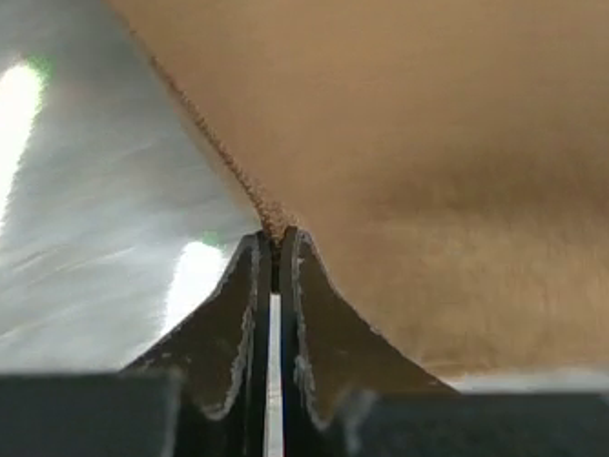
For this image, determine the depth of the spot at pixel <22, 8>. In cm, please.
Its depth is about 25.4 cm.
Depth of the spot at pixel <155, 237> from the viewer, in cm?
Maybe 31.9 cm.
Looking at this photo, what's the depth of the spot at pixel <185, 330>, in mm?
95 mm.
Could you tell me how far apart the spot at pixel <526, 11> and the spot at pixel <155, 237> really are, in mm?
Somewhere around 196 mm.
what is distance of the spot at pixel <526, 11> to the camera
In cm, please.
Roughly 31.9 cm from the viewpoint.
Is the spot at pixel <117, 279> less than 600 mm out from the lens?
Yes.
